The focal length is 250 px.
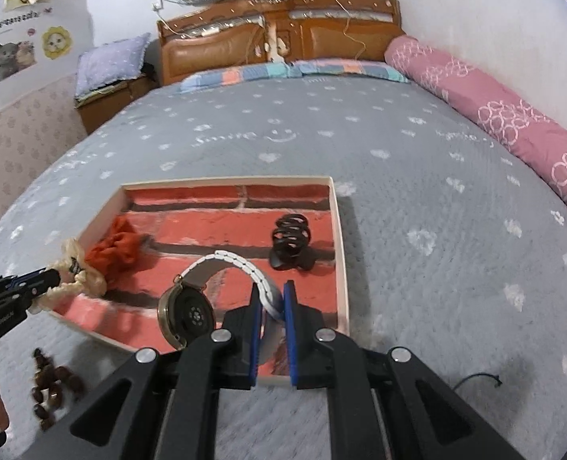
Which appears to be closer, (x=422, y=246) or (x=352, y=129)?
(x=422, y=246)

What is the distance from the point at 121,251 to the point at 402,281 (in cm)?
30.3

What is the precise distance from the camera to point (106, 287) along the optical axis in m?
0.231

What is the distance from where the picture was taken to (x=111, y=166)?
0.498 m

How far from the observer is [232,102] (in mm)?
801

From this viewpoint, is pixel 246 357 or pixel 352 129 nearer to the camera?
pixel 246 357

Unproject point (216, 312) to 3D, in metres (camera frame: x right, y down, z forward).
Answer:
(-0.061, 0.076, 0.213)

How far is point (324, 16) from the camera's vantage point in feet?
3.967

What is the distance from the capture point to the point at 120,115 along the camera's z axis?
967mm

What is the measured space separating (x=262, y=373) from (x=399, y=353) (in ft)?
0.465

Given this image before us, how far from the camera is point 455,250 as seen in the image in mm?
240

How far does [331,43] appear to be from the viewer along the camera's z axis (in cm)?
126.3

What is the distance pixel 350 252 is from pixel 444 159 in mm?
330

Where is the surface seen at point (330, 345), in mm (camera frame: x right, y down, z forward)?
(15, 37, 71)

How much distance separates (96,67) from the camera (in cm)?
113.1

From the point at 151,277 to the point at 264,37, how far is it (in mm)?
1692

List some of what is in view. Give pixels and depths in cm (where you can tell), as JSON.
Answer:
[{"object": "shallow box", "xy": [336, 241]}, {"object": "cream scrunchie", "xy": [71, 273]}, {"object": "round brass watch", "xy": [187, 313], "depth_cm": 11.8}, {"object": "orange scrunchie", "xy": [117, 247], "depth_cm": 23.5}]

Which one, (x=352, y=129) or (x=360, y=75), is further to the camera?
(x=360, y=75)
